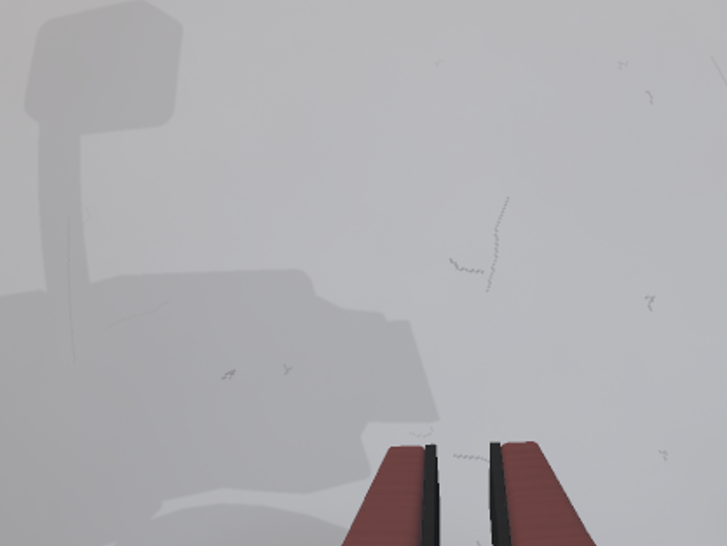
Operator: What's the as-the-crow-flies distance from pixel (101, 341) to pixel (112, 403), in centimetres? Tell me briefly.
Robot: Best guess: 2.1 cm.
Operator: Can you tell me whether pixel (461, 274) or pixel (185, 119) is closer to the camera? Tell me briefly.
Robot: Pixel (461, 274) is closer.
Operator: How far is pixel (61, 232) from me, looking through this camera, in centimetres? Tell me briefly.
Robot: The camera is 19.4 cm from pixel (61, 232).
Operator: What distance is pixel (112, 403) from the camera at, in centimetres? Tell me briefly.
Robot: Depth: 18.2 cm.
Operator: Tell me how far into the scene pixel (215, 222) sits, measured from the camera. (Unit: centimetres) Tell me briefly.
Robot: That's 18.1 cm.
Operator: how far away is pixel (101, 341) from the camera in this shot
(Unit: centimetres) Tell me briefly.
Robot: Somewhere near 18.5 cm.
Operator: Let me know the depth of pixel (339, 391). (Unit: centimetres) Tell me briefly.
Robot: Approximately 16.6 cm.
